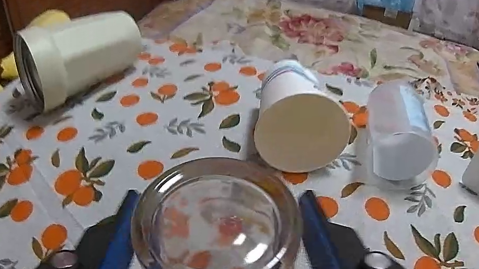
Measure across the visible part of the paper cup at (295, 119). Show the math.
True span ≈ 6.6 cm
Opposite edges: (258, 153), (326, 93)
Span in pixels = √((326 − 258)² + (153 − 93)²) = 91 px
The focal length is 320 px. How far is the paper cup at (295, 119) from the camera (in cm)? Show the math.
Depth = focal length × true span ÷ span in pixels = 320 × 6.6 ÷ 91 = 23.2 cm
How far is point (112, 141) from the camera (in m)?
0.276
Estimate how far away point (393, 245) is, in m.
0.184
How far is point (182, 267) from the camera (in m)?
0.083
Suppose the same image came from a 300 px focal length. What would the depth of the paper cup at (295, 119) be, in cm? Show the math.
Depth = focal length × true span ÷ span in pixels = 300 × 6.6 ÷ 91 = 21.8 cm
